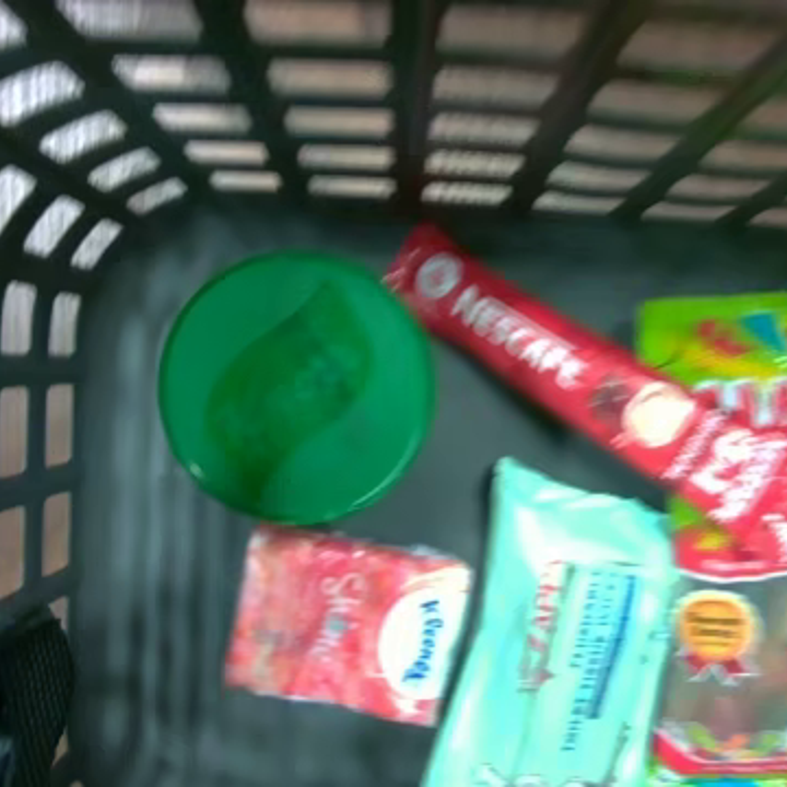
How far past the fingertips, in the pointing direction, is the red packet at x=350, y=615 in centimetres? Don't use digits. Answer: Eleven centimetres.
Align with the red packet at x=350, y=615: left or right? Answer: Left.
